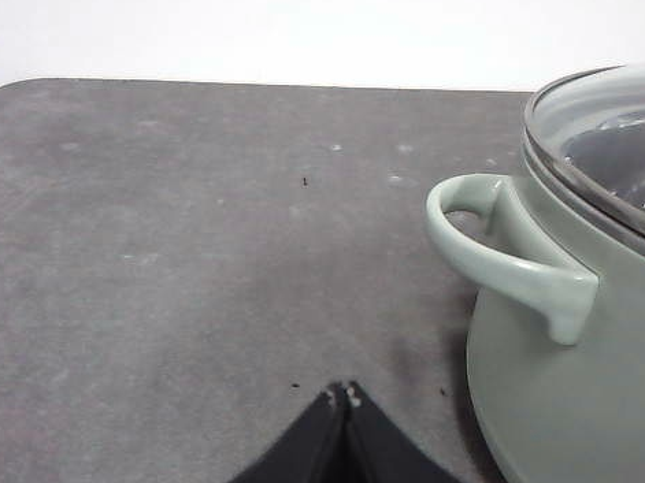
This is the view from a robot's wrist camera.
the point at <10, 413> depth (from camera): 0.289 meters
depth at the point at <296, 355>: 0.328 meters
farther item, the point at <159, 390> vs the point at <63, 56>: The point at <63, 56>
